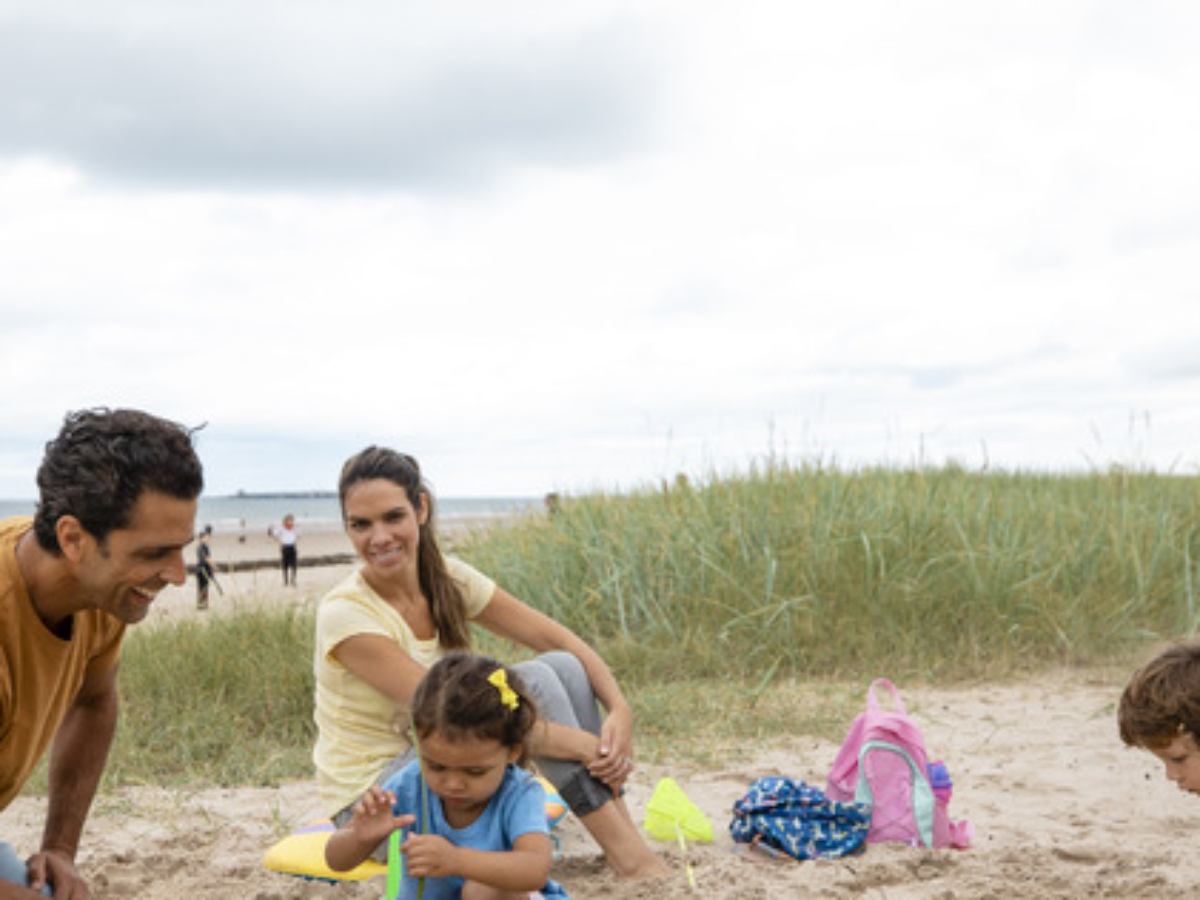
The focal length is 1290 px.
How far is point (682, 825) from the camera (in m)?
4.293
